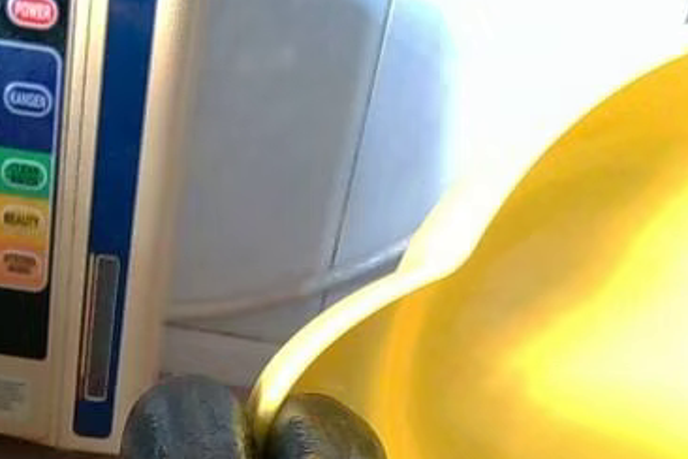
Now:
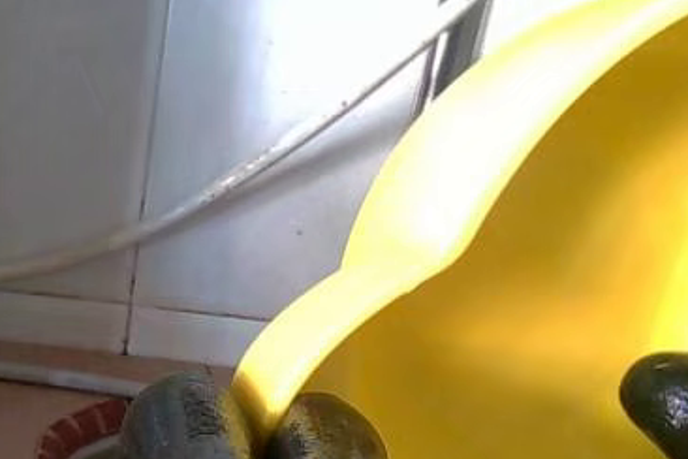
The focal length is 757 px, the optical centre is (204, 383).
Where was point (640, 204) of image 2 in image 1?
out of view
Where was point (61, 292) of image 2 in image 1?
[246, 333]
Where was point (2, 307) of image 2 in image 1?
[189, 344]
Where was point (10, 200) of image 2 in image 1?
[206, 242]
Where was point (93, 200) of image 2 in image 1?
[286, 245]
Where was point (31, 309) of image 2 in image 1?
[216, 348]
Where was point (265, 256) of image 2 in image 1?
hidden
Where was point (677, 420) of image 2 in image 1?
out of view
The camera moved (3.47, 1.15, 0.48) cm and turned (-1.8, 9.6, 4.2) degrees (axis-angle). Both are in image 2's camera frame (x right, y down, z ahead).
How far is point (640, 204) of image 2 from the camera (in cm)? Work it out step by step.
In image 1: out of view, so can't triangulate
Depth ≈ 15.1 cm
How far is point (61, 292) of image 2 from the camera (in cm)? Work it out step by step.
In image 1: (246, 333)
Lens distortion: small
Without the rotation = (246, 333) rotated by (1.8, -9.6, -4.2) degrees = (114, 310)
Shift in x = 114 − 61 = 53 px
Pixels from centre = 114 − 204 = -90 px
Depth = (focal length × move right − pixels from centre × move ahead) ÷ shift = (757 × 3.47 − (-90) × 0.48) ÷ 53 = (2626.79 − (-43.2)) ÷ 53 = 2669.99 ÷ 53 = 50.4 cm
